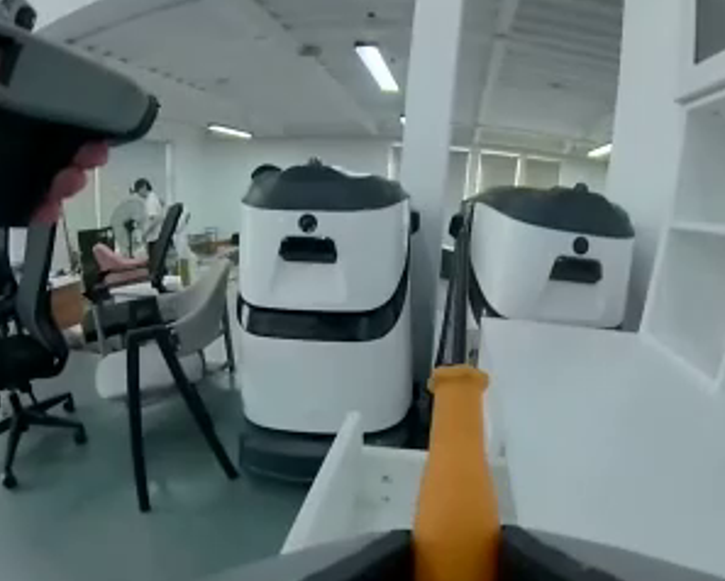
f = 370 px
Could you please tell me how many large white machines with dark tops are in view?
Two machines

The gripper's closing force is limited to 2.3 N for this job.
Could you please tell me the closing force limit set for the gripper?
The closing force limit is 2.3 N.

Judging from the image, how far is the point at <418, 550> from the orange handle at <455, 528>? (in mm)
13 mm

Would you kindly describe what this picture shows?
A gripper holds an orange object near a white desk with an open drawer, in an office-like room with chairs, rounded machines and a person in the background.

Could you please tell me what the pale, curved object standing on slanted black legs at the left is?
It is a chair.

